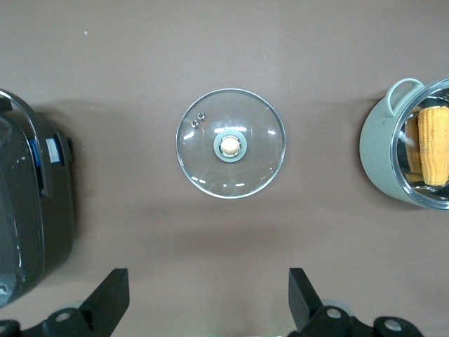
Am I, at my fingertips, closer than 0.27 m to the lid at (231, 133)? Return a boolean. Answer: false
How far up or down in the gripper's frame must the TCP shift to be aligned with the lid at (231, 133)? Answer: 0.105 m up
